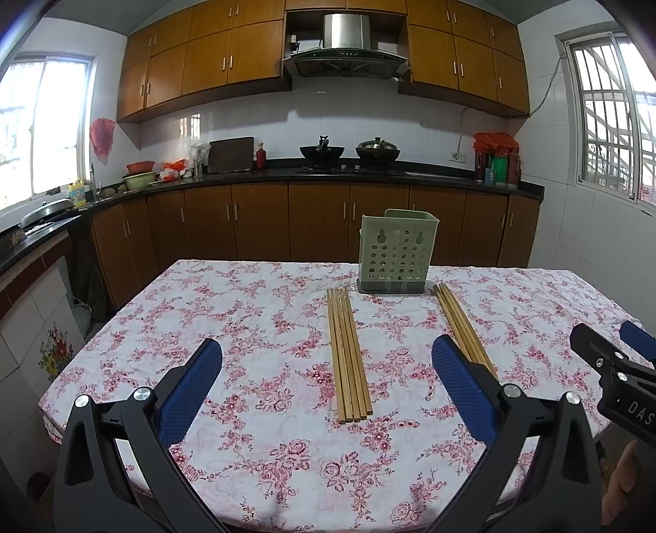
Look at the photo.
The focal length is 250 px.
So how far away from us is the surface at (397, 419) in this picture?
(a) 12 cm (b) 21 cm
b
Could you estimate how far the surface at (448, 284) is from the camera?
(a) 48 cm (b) 27 cm (c) 85 cm (d) 16 cm
a
Distance to the surface at (329, 54) exceeds distance to the surface at (322, 364) by how much?
(a) 33 cm (b) 93 cm (c) 155 cm (d) 56 cm
b
Say whether the surface at (152, 376) is located less than 14 cm from the camera that shot this.
(a) No (b) Yes
a
If you measured from the camera, would the surface at (229, 193) or the surface at (368, 110) be closer?
(a) the surface at (368, 110) (b) the surface at (229, 193)
b
